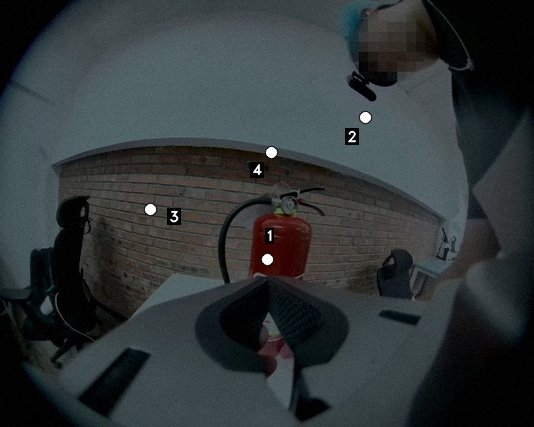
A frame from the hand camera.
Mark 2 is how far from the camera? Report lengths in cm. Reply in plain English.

Mark 2 lies at roughly 52.3 centimeters from the camera.

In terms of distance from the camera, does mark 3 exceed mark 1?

yes

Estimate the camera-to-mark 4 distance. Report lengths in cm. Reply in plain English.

Mark 4 appears at a camera distance of 55.6 centimeters.

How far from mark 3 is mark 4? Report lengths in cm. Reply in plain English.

Measured point to point, mark 4 and mark 3 are 71.7 centimeters apart.

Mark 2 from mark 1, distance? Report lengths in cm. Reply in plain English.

The direct distance between mark 2 and mark 1 works out to 93.1 centimeters.

